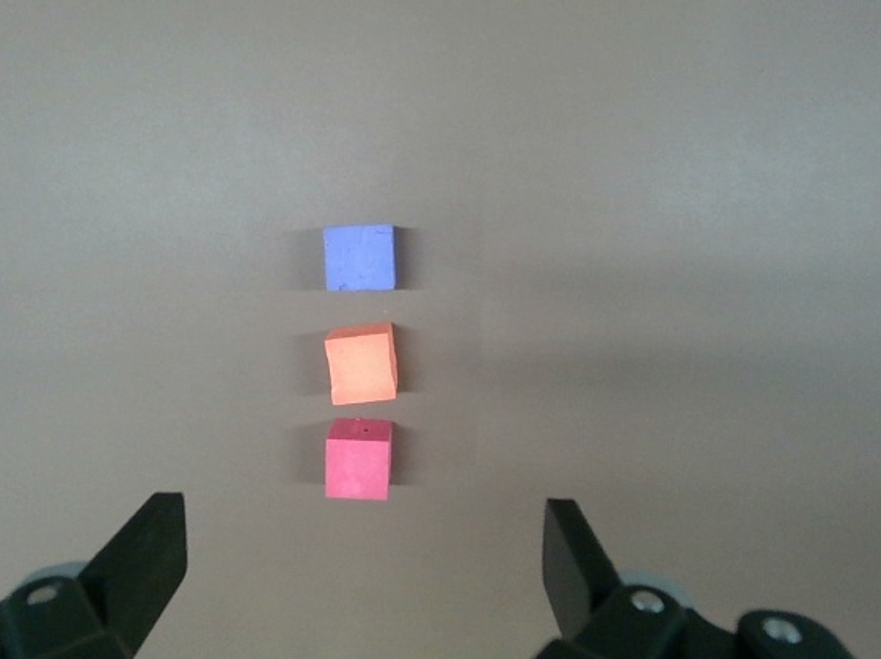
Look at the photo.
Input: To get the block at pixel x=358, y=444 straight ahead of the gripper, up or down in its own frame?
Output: down
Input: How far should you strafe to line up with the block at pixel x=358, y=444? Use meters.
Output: left: 0.033
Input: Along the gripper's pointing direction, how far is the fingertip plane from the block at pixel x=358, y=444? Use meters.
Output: 0.403
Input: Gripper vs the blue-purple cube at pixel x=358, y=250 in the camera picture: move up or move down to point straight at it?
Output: up
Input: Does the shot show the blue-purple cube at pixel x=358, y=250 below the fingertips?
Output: no
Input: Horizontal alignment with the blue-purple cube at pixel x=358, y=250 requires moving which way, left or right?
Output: left
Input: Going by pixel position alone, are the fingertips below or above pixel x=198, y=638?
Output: above
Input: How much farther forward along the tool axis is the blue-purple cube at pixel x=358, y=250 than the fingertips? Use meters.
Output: 0.395
